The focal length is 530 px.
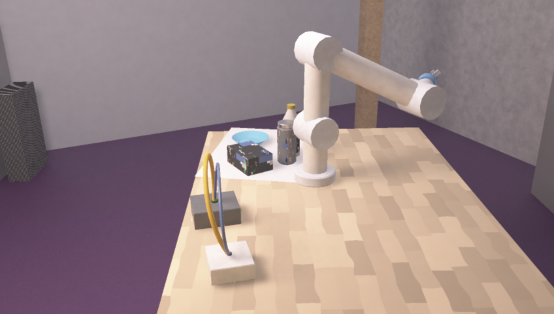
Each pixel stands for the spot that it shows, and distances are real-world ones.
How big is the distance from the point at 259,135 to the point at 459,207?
859mm

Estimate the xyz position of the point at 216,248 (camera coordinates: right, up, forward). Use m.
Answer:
(-0.148, -0.223, 1.289)

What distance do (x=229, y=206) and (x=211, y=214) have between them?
0.773 ft

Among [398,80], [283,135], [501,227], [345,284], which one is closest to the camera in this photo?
[345,284]

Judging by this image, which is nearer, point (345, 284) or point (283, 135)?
point (345, 284)

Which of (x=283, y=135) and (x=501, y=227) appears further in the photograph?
(x=283, y=135)

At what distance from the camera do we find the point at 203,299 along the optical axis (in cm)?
117.4

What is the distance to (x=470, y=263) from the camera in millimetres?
1289

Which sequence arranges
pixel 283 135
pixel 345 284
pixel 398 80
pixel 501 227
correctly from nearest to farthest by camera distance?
pixel 345 284, pixel 501 227, pixel 398 80, pixel 283 135

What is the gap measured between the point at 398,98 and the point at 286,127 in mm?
405

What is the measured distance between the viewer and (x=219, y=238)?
1238mm

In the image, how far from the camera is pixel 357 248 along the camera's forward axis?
53.48 inches

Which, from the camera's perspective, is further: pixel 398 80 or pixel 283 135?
pixel 283 135

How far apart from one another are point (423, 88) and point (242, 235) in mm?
691

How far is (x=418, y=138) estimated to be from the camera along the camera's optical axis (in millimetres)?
2110

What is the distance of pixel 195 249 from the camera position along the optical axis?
136.5 cm

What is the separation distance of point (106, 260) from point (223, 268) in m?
1.66

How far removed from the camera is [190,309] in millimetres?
1141

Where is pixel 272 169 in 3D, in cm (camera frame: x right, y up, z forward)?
(-1.7, -4.2, 182.9)

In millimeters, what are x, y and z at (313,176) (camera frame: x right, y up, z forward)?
(118, -64, 1690)

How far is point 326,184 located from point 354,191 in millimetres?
94

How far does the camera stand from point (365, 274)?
1.25 meters

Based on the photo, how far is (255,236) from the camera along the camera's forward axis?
142.2 cm
